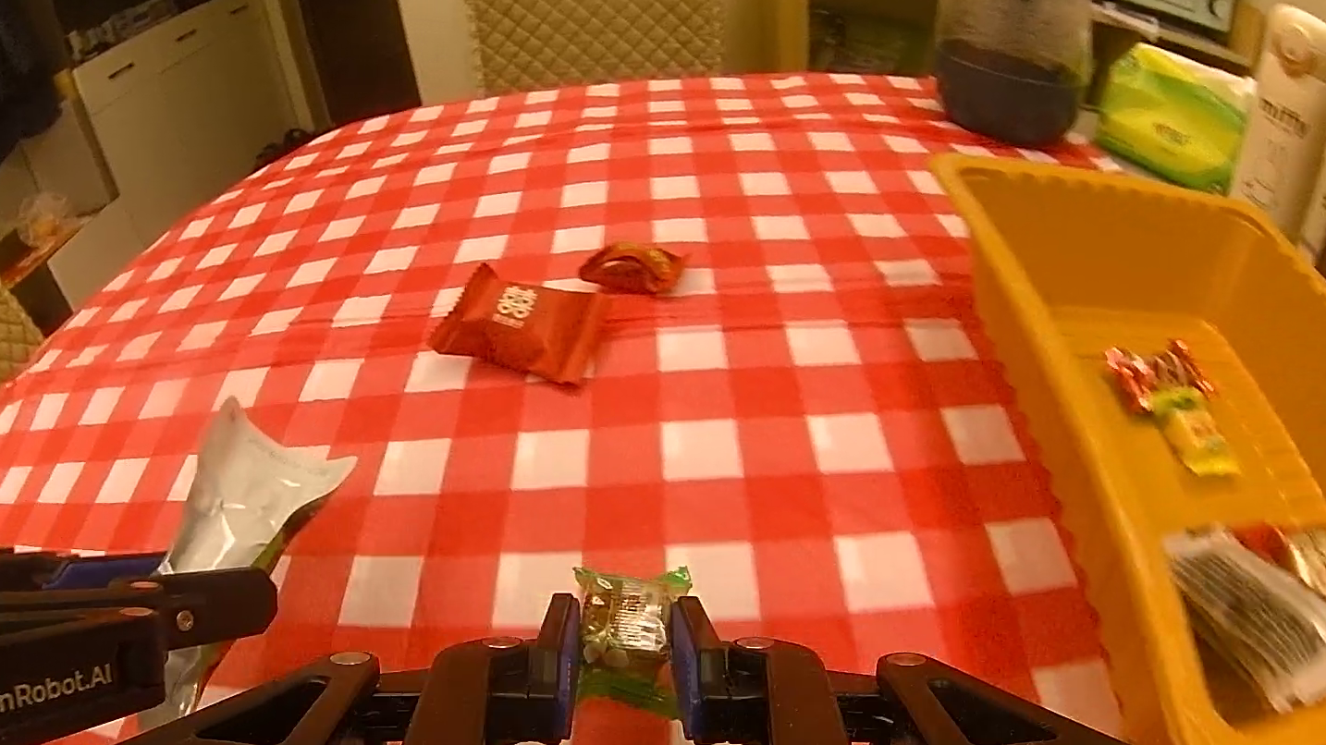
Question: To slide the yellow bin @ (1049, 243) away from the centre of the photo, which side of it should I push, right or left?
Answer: left

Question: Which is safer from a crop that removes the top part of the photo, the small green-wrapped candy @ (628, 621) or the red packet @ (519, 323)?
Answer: the small green-wrapped candy

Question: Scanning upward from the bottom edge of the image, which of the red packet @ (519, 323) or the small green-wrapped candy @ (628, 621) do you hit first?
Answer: the small green-wrapped candy

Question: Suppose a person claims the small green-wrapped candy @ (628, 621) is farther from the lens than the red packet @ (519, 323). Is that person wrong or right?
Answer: wrong

